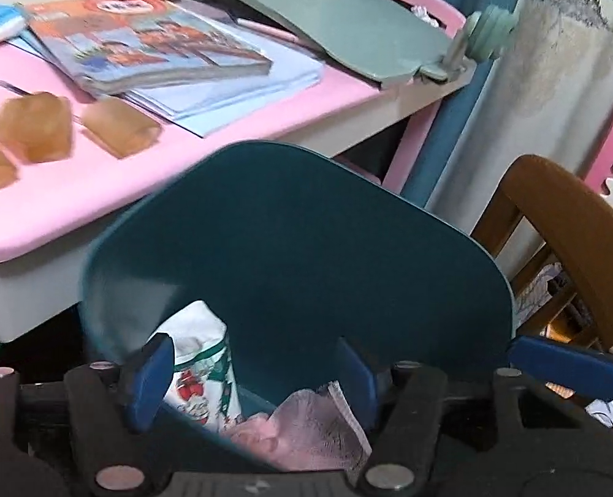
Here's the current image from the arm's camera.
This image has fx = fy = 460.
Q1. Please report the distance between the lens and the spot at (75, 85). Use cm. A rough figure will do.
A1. It's about 32 cm away.

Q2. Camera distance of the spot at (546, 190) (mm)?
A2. Maybe 436 mm.

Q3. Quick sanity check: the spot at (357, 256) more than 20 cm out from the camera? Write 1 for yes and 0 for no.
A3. 1

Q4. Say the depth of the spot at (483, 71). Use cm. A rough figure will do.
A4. It's 108 cm away.

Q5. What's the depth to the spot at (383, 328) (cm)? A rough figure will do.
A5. 38 cm from the camera.

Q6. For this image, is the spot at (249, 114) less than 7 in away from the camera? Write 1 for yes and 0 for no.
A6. 0

